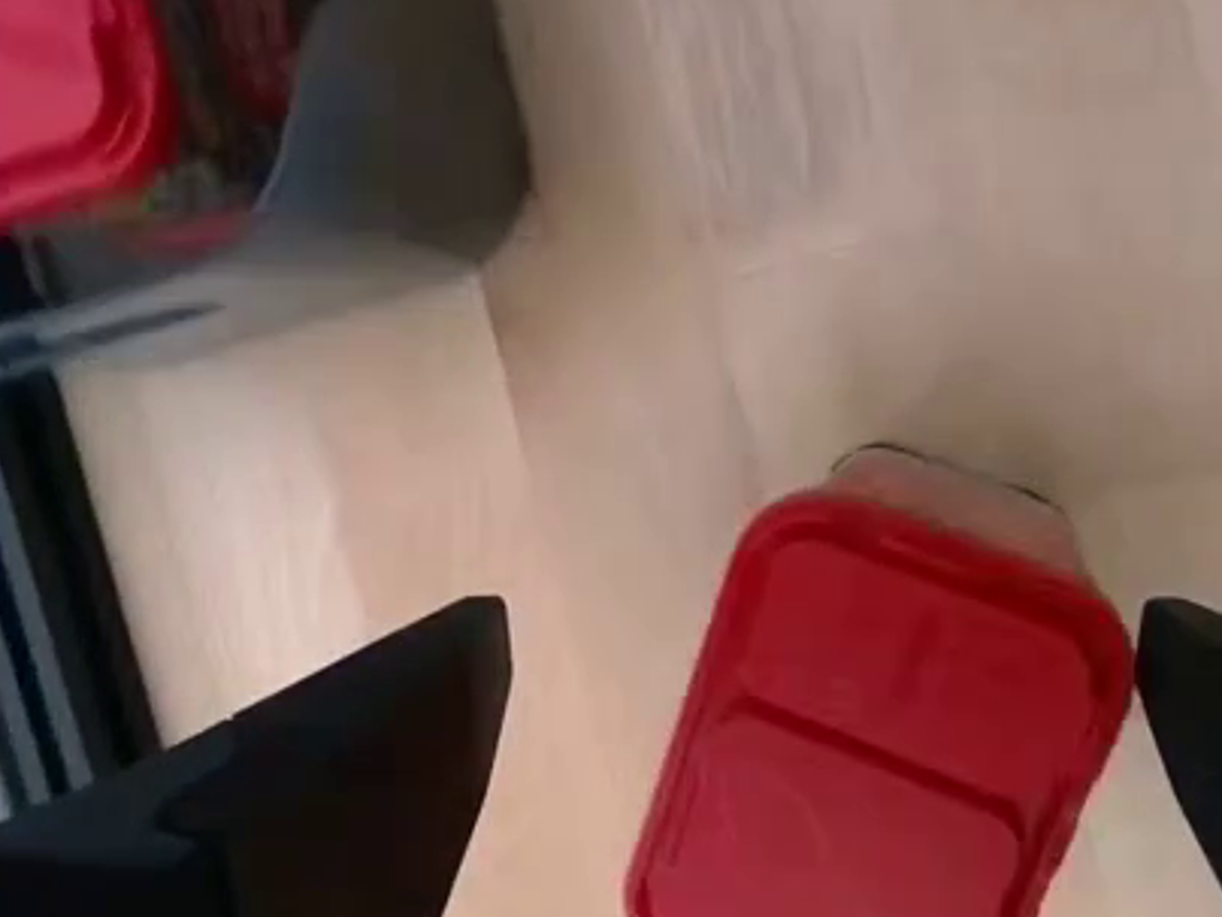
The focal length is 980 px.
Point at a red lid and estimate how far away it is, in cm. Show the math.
Pixel: (905, 706)
Edges: (685, 712), (1069, 841)
Span in pixels = √((1069 - 685)² + (841 - 712)²) = 405 px
Physical span ≈ 4.6 cm
Distance = focal length · physical span / span in pixels = 980 · 4.6 / 405 = 11.1 cm
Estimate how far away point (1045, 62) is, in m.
0.17
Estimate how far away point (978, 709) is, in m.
0.11
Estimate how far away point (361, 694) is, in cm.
7.7
